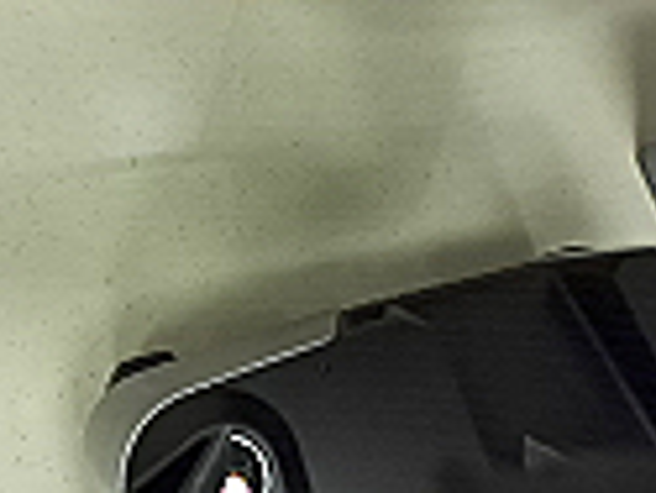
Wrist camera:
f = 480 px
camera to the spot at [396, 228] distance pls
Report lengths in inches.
Approximately 27.7 in.

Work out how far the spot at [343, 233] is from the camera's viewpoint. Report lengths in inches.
About 26.2 in from the camera.

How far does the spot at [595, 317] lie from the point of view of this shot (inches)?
About 17.5 in.

